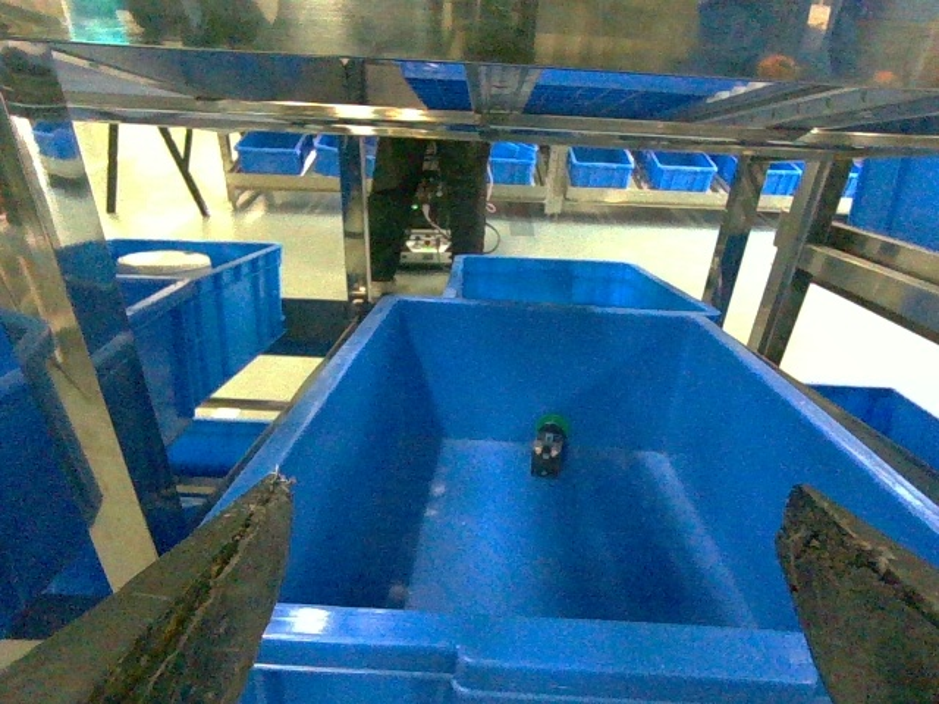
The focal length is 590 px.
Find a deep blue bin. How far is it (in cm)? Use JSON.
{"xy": [578, 282], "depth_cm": 107.5}
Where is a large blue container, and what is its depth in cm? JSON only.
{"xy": [451, 578], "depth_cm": 48.5}
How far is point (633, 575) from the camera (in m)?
0.503
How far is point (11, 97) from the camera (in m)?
0.241
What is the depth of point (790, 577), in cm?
9.6
